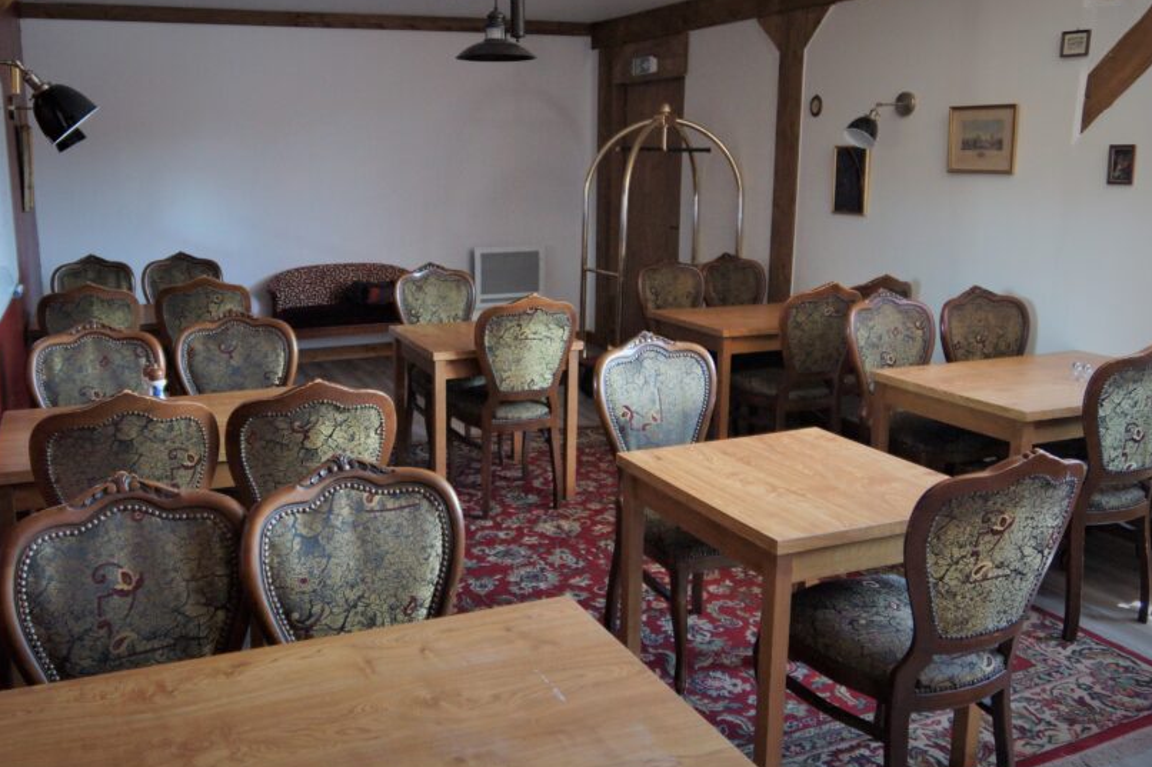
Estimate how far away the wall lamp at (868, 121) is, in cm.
497.8
